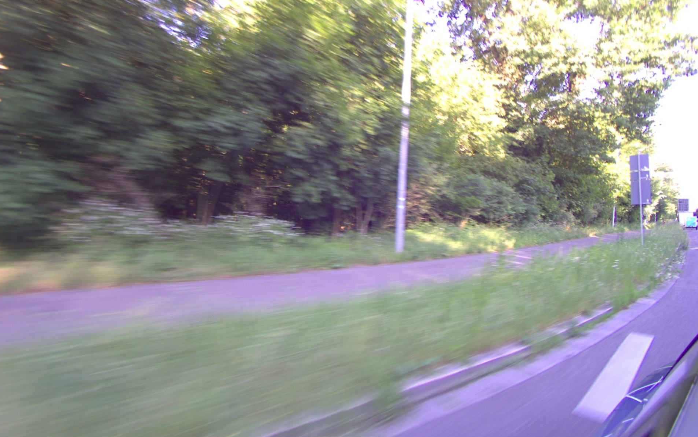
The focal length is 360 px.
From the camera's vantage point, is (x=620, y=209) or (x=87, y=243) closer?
(x=87, y=243)

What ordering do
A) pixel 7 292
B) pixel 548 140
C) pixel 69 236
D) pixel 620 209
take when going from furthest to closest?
pixel 620 209 → pixel 548 140 → pixel 69 236 → pixel 7 292

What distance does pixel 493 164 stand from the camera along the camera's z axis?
19.1 m

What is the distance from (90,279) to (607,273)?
9445mm

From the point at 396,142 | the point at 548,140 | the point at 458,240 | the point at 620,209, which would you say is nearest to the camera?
the point at 396,142

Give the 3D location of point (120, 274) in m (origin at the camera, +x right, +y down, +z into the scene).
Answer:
(-3.73, 0.87, 5.92)

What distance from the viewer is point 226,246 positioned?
8.03 metres

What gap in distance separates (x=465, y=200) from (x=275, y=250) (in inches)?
344

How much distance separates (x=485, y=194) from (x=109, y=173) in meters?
12.9

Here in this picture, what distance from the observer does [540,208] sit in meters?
20.7

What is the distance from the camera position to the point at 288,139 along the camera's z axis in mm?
8332

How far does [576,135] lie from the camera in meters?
23.6

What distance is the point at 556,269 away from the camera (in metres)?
6.99

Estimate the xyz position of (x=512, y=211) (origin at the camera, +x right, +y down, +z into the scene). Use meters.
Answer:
(7.82, -0.31, 17.54)

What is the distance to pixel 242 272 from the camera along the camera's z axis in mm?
7012

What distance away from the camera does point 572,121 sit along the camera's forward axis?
79.8 feet

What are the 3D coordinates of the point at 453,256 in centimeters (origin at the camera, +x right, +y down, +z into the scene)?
(302, 106, 1067)

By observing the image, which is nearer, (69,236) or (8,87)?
(8,87)

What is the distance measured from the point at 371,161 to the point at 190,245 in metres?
5.33

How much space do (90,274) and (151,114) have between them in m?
2.84

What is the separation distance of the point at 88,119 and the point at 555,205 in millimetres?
21746

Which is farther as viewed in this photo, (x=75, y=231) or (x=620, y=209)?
(x=620, y=209)

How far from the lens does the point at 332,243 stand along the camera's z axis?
9560 millimetres
